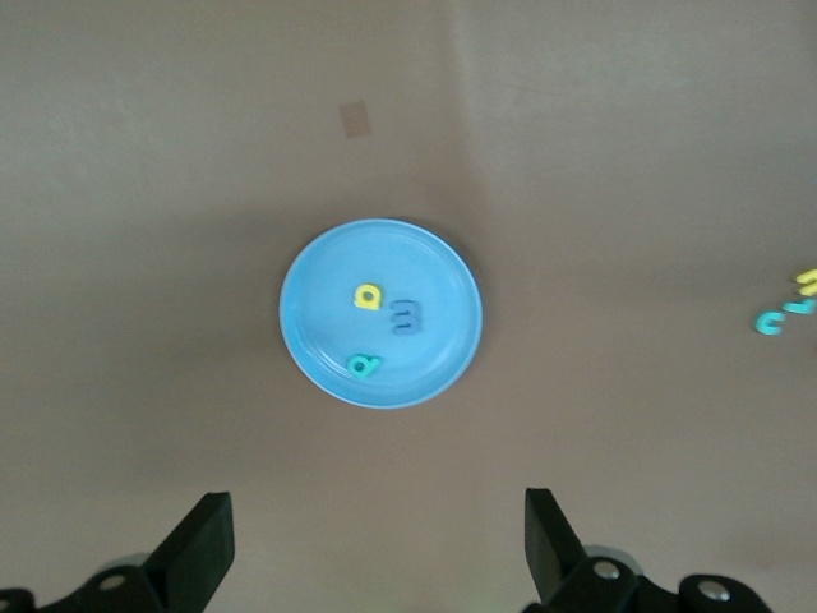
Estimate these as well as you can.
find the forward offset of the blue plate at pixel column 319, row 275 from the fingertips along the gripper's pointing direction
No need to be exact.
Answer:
33 centimeters
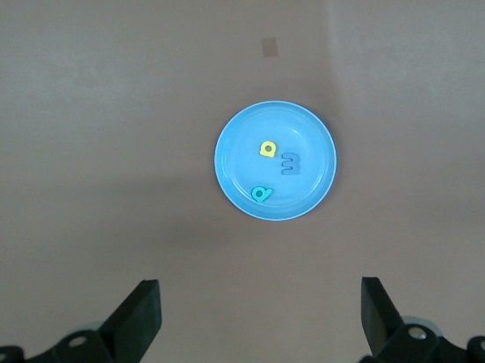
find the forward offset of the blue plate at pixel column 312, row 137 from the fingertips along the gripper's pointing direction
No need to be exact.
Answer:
41 centimeters
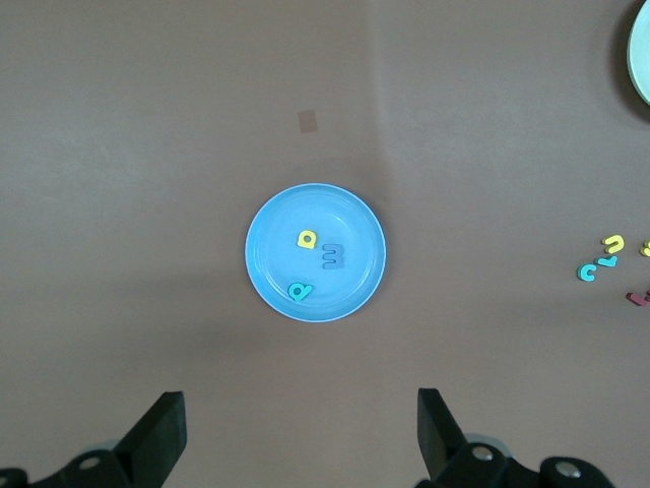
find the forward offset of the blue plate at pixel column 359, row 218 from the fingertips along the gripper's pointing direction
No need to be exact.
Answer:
41 centimeters
